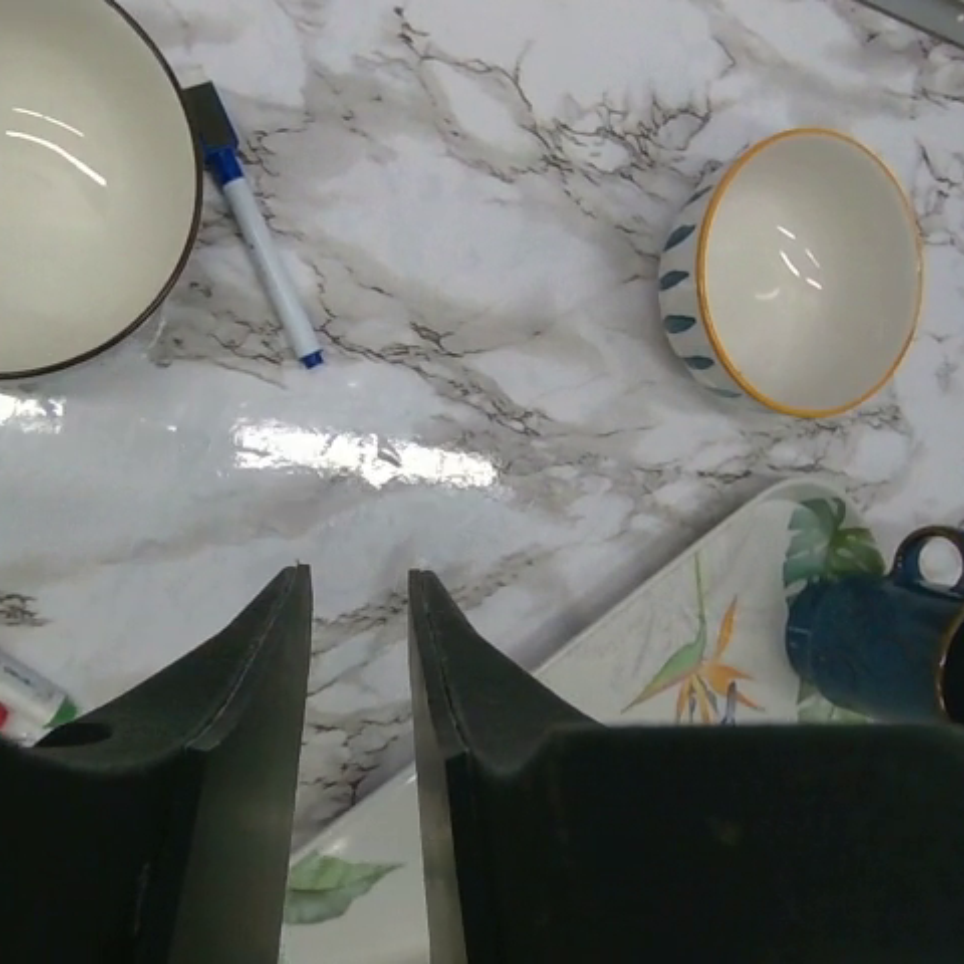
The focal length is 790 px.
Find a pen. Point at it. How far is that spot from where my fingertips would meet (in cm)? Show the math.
Where the fingertips would meet: at (359, 591), depth ≈ 14.9 cm
Pen: at (274, 276), depth ≈ 28.6 cm
Forward = object depth − fingertip depth = 28.6 − 14.9 = 13.7 cm
Right of the fingertips ≈ -3.7 cm
Down from the fingertips ≈ -9.7 cm
Straight-line distance = √(forward² + right² + down²) = √(13.7² + (-3.7)² + (-9.7)²) = 17.2 cm
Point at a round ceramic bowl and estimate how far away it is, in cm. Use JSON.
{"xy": [792, 262], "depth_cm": 34.4}
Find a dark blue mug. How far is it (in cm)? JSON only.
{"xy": [898, 647], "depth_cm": 31.5}
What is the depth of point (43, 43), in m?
0.225
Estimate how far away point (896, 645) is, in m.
0.316
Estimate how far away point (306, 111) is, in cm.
29.3
